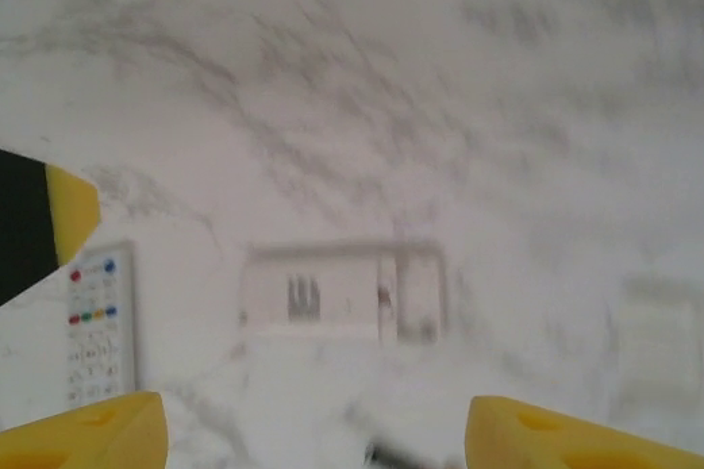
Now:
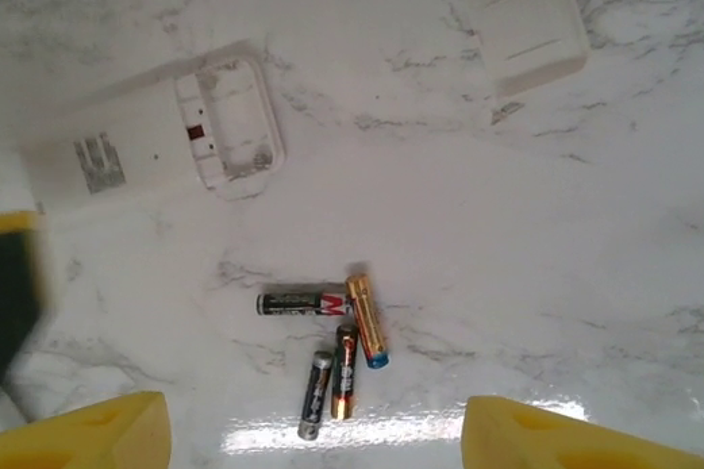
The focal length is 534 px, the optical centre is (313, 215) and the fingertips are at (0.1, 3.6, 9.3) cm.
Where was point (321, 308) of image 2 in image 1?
out of view
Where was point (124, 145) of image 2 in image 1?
[327, 290]
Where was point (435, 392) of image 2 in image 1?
out of view
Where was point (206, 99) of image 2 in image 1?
[398, 280]
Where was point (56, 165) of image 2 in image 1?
[269, 287]
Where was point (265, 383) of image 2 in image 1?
out of view
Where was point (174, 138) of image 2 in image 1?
[367, 297]
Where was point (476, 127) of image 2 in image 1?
[596, 403]
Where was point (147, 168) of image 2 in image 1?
[340, 312]
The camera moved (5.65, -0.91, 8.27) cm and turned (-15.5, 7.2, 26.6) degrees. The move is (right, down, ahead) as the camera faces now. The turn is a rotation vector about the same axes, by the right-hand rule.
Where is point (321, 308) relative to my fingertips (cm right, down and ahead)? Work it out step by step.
Same point in image 1: out of view, so can't triangulate
Depth by eye: about 24.0 cm
Right of the camera = (x - centre x) * depth / focal length = (321 - 313) * 24.0 / 534 = 0.4 cm
Down from the camera = (y - centre y) * depth / focal length = (308 - 215) * 24.0 / 534 = 4.2 cm
From the fingertips = (right, down, depth) - fingertips = (0.4, 4.2, 24.0) - (0.1, 3.6, 9.3) = (0.3, 0.6, 14.7) cm
Is that point where the fingertips would close? no
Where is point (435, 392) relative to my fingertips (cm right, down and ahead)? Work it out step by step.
Same point in image 1: out of view, so can't triangulate
Depth by eye: about 24.2 cm
Right of the camera = (x - centre x) * depth / focal length = (435 - 313) * 24.2 / 534 = 5.5 cm
Down from the camera = (y - centre y) * depth / focal length = (392 - 215) * 24.2 / 534 = 8.0 cm
From the fingertips = (right, down, depth) - fingertips = (5.5, 8.0, 24.2) - (0.1, 3.6, 9.3) = (5.4, 4.4, 14.9) cm
Is that point where the fingertips would close? no
